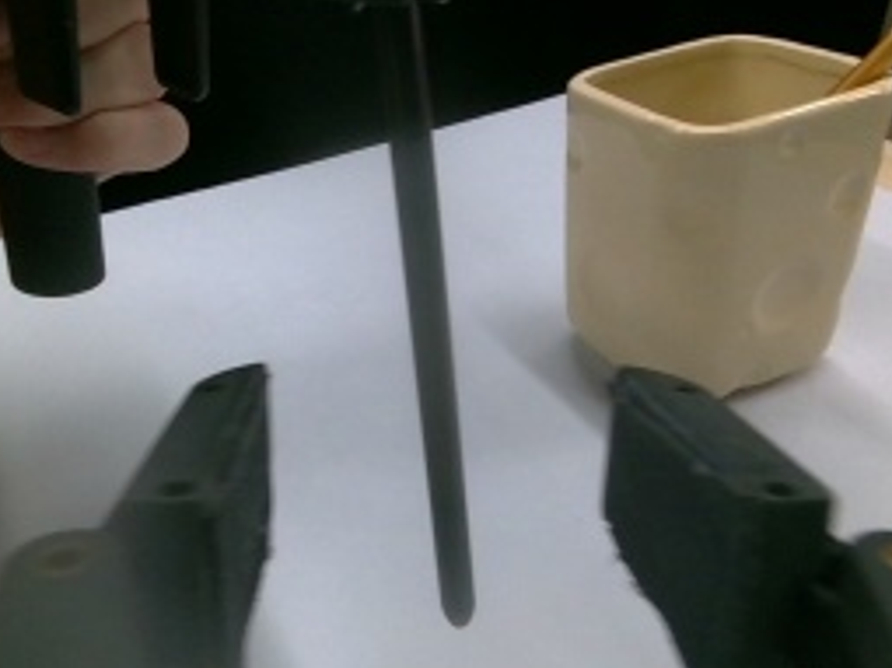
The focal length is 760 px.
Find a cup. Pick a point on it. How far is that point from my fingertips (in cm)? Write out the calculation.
Where the fingertips would meet: at (432, 434), depth ≈ 11.2 cm
Cup: at (725, 159), depth ≈ 22.2 cm
Ahead = object depth − fingertip depth = 22.2 − 11.2 = 11.0 cm
Right of the fingertips ≈ 9.5 cm
Down from the fingertips ≈ -7.3 cm
Total distance = √(ahead² + right² + down²) = √(11.0² + 9.5² + (-7.3)²) = 16.3 cm
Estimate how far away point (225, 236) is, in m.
0.471
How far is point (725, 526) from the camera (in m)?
0.072
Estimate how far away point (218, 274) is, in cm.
43.2
